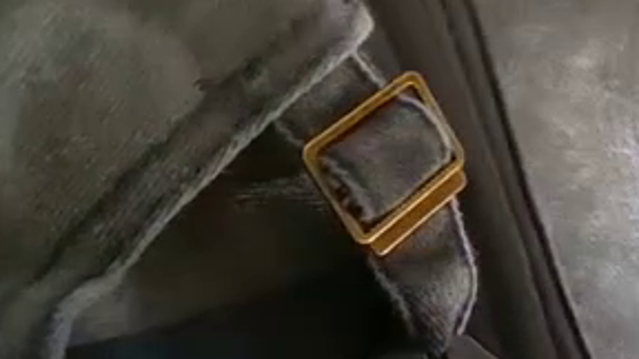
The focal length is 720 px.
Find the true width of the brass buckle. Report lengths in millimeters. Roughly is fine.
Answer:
21 mm
